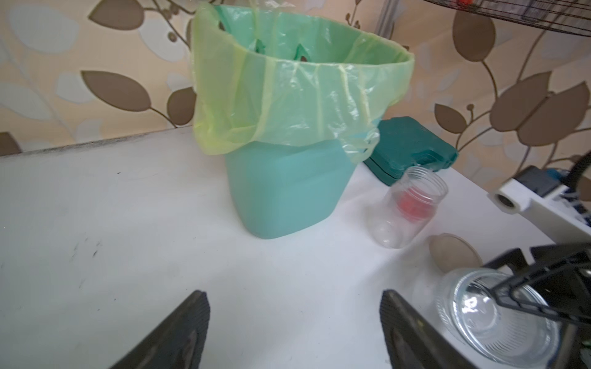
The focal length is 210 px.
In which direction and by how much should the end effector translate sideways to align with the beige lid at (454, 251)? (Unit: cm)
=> right by 28.4
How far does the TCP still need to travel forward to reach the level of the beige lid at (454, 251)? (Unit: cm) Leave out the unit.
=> 21.3
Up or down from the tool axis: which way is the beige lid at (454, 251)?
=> down
